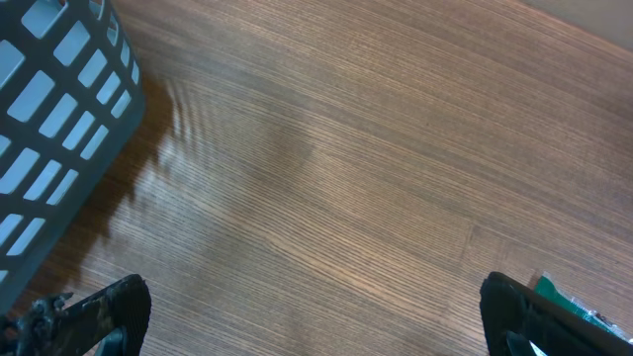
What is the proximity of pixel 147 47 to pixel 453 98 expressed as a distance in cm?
31.2

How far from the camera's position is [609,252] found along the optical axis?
11.90 inches

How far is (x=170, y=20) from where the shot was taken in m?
0.33

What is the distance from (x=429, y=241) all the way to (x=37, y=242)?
30.3cm

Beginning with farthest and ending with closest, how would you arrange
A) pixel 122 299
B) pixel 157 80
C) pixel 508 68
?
pixel 508 68 > pixel 157 80 > pixel 122 299

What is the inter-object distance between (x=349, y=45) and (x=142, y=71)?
0.21 metres

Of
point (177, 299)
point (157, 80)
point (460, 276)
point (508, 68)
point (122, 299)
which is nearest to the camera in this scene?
point (122, 299)

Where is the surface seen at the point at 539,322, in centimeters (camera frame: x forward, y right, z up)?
(7.0, 4.9, -3.2)

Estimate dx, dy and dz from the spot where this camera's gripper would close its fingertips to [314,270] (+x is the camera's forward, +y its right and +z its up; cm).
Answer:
(17.4, -0.2, -4.3)

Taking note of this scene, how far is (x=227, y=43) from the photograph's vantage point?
0.32 meters

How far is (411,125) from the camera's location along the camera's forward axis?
0.32m

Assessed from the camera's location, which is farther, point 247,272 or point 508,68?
point 508,68

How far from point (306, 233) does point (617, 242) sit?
0.30m

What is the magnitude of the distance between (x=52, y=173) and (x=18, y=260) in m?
0.07

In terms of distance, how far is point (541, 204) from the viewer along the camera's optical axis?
309mm

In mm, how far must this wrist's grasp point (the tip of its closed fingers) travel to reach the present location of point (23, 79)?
173

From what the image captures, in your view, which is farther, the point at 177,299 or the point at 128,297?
the point at 177,299

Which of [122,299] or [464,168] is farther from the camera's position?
[464,168]

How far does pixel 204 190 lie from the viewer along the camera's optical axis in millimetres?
279

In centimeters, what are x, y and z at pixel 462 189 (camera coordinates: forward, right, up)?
(30.5, 13.8, -1.0)

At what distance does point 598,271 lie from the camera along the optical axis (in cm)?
29.6

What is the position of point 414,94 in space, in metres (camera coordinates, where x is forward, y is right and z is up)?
(0.329, 0.100, 0.086)

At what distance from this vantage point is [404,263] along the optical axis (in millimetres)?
279

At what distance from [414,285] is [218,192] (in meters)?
0.19

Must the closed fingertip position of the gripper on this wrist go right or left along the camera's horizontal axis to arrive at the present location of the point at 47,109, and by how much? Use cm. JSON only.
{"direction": "left", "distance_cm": 14.6}

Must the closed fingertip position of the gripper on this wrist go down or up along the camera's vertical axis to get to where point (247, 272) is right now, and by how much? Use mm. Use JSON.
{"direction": "down", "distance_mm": 43}

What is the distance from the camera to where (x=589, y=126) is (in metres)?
0.34
